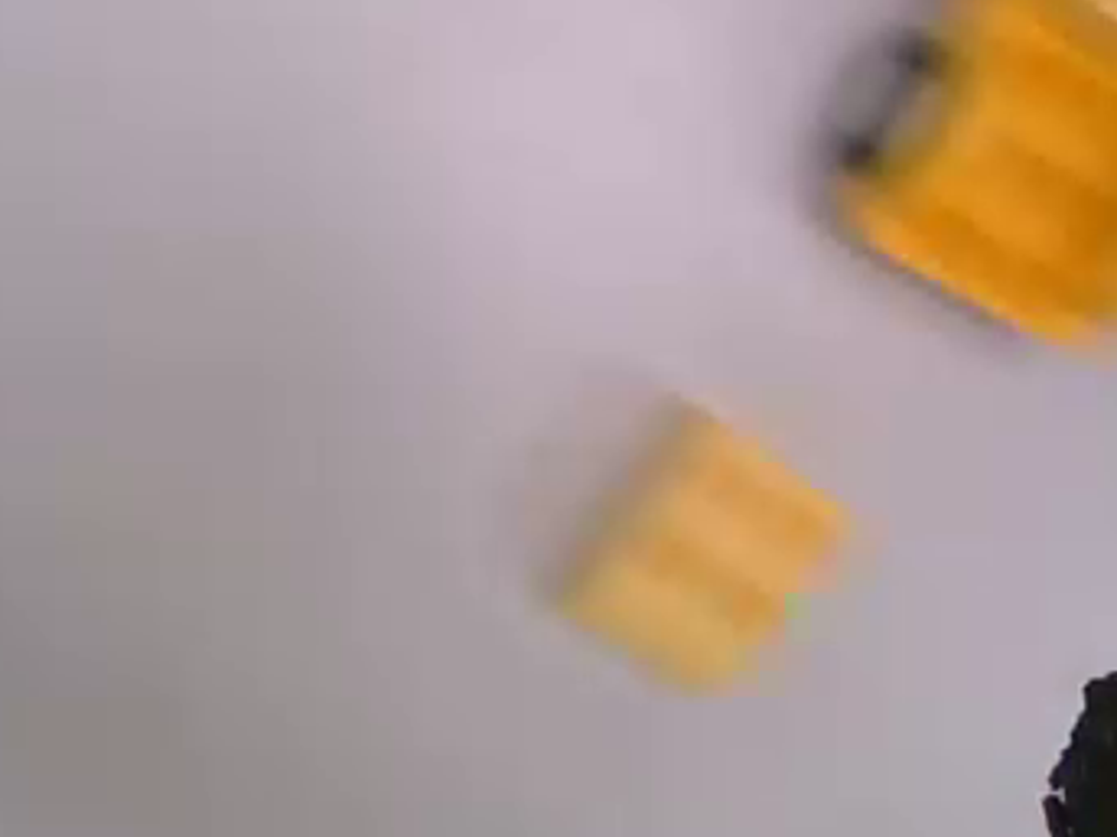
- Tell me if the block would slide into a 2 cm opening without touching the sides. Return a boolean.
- False
